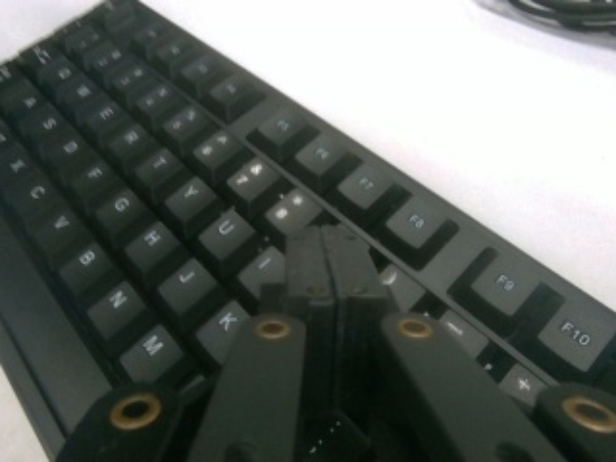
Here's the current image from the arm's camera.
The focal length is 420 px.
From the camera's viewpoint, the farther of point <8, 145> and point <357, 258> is point <8, 145>.
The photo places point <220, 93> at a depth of 0.156 m.
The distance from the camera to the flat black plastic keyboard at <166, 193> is 0.138 m.
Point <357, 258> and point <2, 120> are 0.167 m apart.
